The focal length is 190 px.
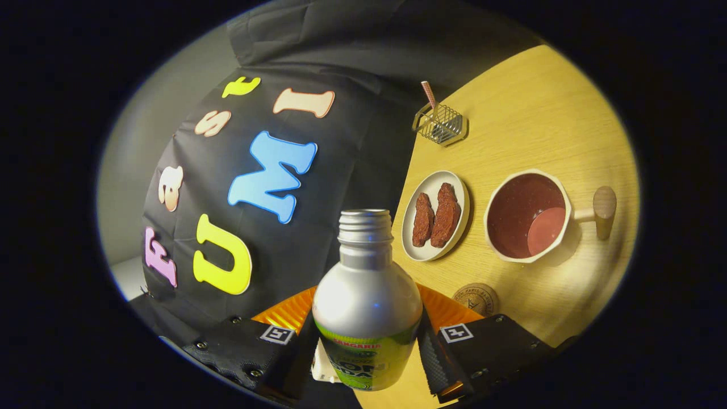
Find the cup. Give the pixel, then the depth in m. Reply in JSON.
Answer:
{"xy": [527, 216], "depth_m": 0.142}

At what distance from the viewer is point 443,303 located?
99mm

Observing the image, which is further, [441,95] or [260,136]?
[441,95]

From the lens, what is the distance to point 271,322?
0.247ft

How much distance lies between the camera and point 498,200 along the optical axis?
5.29 inches

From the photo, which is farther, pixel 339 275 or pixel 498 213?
pixel 498 213

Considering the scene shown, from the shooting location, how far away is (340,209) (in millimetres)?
610

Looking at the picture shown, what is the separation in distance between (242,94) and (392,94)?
0.763 meters

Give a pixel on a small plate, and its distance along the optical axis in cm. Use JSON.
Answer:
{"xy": [436, 216], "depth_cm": 32.5}

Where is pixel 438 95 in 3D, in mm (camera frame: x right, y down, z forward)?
(324, -623, 658)

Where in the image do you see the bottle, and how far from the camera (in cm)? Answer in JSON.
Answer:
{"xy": [367, 301], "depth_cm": 8.1}

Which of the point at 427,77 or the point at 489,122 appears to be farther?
the point at 427,77

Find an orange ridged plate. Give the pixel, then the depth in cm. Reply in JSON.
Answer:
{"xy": [284, 315], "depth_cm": 8.5}

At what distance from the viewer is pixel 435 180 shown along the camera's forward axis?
1.275ft

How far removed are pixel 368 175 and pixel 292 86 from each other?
0.638 metres

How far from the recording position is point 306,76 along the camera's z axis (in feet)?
2.088

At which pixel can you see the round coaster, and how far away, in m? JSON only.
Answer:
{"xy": [476, 299], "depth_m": 0.183}

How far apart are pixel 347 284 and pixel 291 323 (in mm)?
44

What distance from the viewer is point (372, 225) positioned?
9.2cm

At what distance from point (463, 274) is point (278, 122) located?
0.797 m

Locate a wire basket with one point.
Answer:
(440, 121)

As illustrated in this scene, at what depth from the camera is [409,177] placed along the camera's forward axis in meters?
0.576

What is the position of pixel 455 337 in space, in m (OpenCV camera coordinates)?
(0.039, 0.064, 0.057)
